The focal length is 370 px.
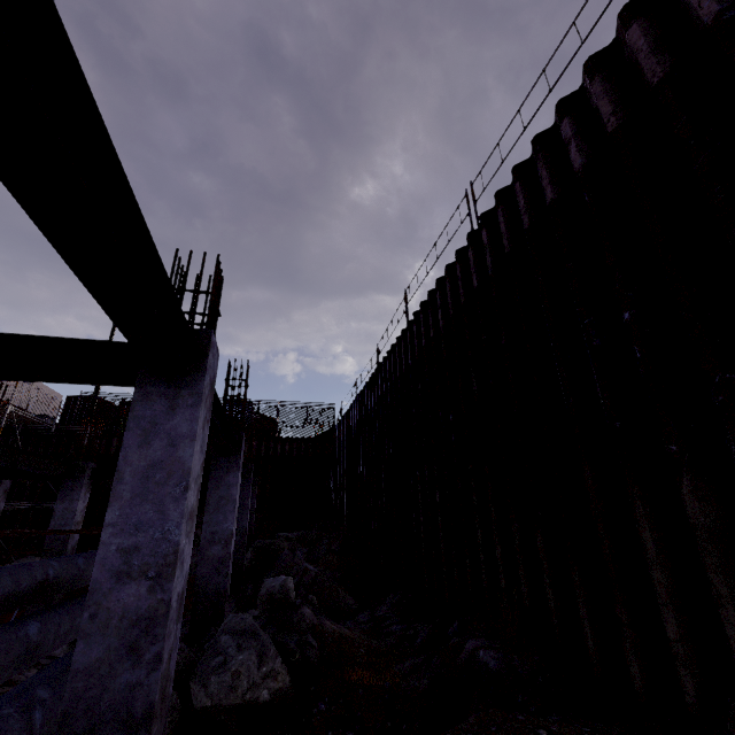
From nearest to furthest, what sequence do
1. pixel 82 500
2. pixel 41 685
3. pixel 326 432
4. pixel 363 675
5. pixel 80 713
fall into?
pixel 80 713, pixel 41 685, pixel 363 675, pixel 82 500, pixel 326 432

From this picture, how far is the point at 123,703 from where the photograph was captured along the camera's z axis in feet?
8.73

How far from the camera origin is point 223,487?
784 centimetres

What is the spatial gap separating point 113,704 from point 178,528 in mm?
1179

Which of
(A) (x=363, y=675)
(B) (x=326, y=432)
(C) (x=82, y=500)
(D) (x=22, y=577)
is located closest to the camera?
(A) (x=363, y=675)

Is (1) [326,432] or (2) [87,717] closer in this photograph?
(2) [87,717]

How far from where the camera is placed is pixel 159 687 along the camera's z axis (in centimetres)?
277

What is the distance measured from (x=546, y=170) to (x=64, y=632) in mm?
10108

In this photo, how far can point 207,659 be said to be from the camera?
425cm

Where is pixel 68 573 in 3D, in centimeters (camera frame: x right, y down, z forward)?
(-570, 393, 700)

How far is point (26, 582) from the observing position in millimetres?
5820

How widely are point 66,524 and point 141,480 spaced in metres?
11.1

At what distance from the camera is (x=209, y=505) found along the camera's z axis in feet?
25.1

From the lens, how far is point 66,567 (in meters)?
6.99

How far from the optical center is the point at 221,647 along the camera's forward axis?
4.43 metres

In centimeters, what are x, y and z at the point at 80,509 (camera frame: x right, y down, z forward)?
(-889, 440, 1141)

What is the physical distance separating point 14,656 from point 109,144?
21.4 feet

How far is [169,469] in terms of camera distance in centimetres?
329

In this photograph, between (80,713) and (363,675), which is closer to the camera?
(80,713)

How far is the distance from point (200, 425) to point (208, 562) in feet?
17.0

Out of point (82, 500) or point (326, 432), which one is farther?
point (326, 432)

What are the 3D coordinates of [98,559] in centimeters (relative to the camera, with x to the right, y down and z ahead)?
(-215, 154, 293)

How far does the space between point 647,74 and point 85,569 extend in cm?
1190
